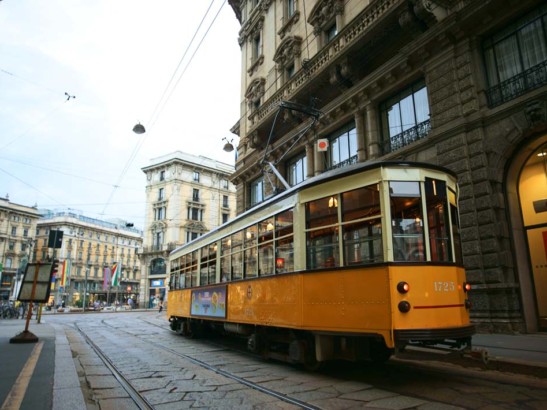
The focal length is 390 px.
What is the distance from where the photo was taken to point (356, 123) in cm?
1429

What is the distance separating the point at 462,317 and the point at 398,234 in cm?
148

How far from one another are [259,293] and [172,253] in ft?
26.6

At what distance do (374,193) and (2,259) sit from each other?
7208cm

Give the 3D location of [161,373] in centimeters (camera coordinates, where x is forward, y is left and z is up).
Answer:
(636, 184, -277)

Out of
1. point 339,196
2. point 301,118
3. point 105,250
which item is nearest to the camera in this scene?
point 339,196

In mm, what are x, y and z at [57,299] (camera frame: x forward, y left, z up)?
(68743, 38356, -16770)

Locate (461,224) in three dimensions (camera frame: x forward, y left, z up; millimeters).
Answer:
(9931, -4785, -493)

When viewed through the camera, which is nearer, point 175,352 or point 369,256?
point 369,256

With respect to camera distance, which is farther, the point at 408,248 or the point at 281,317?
the point at 281,317

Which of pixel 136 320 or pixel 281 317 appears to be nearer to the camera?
pixel 281 317

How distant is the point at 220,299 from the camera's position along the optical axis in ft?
30.4

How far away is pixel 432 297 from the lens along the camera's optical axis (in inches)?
206

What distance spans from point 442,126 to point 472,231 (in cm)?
304

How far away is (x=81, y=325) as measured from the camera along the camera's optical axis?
18097 millimetres

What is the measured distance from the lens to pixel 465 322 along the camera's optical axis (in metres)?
5.50

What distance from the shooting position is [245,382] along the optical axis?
5.59 metres

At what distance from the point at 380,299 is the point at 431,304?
26.4 inches

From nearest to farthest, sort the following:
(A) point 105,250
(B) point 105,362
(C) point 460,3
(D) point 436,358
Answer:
(D) point 436,358 < (B) point 105,362 < (C) point 460,3 < (A) point 105,250

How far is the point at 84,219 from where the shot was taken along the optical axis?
7868cm

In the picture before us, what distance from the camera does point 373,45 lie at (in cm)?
1315

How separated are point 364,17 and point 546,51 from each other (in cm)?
612

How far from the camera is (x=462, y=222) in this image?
992 centimetres
